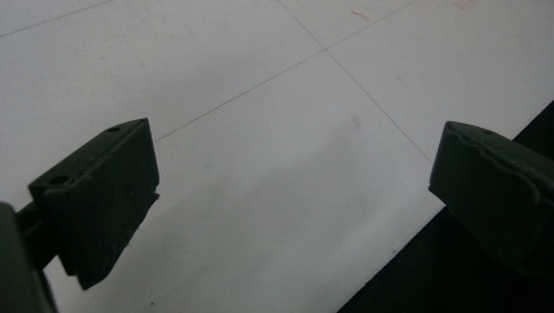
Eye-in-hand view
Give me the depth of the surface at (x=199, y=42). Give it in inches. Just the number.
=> 6.3
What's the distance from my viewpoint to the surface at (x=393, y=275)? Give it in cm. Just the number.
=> 12.5
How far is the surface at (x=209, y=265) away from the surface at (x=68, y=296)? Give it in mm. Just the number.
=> 51
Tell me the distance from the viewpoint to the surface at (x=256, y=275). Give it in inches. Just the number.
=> 4.6
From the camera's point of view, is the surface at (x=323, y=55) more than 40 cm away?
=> no
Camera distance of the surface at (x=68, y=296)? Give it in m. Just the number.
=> 0.104
